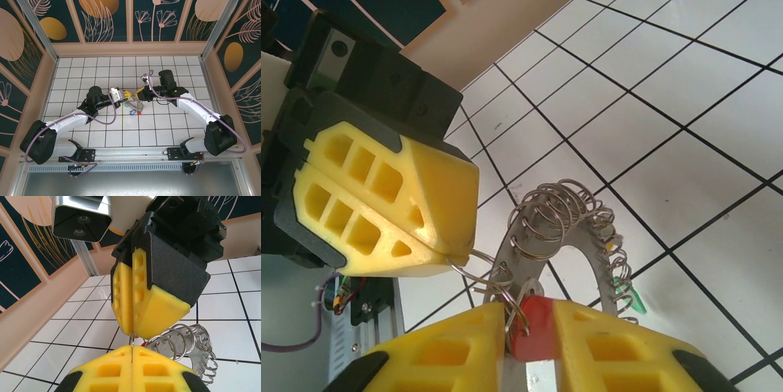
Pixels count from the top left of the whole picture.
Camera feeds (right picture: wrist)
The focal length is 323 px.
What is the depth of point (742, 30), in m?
0.368
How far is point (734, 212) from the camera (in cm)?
27.3
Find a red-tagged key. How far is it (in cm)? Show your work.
Pixel: (537, 328)
Edge pixels: (529, 297), (535, 360)
Size in the image = sqrt((535 - 529)^2 + (360 - 297)^2) = 63 px
Actual size ≈ 2.0 cm
Depth = focal length * actual size / size in the image = 323 * 2.0 / 63 = 10.3 cm
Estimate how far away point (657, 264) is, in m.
0.284
